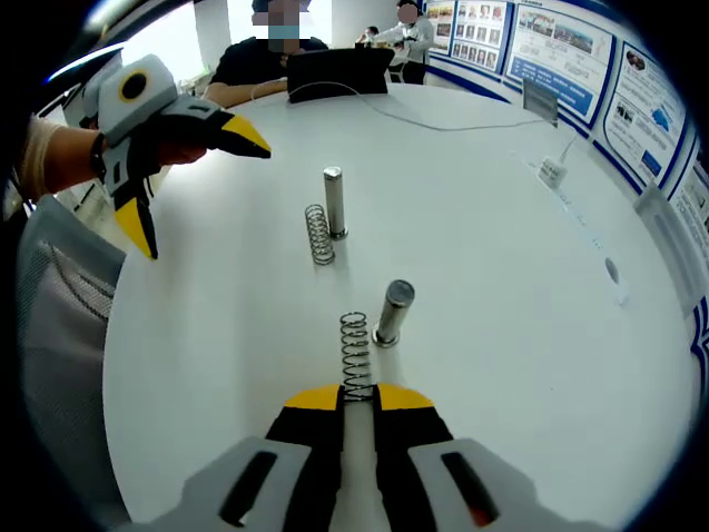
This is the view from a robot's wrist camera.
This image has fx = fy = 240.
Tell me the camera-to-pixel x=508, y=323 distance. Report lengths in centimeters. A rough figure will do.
14 cm
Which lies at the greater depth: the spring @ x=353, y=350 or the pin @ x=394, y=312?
the spring
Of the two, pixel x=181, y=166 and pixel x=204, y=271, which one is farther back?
pixel x=181, y=166
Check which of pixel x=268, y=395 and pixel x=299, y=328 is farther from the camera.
pixel x=299, y=328
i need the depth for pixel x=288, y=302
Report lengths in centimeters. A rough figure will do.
15 cm
